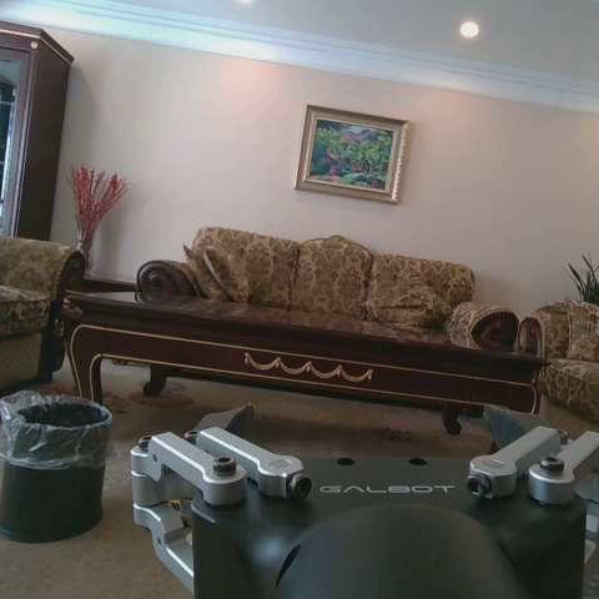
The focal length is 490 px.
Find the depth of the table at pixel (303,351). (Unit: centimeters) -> 170.5 centimeters
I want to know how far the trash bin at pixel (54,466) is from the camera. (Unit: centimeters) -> 106.3 centimeters
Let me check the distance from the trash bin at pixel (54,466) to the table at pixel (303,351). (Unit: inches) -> 32.8 inches
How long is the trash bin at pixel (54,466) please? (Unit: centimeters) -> 34.2 centimeters
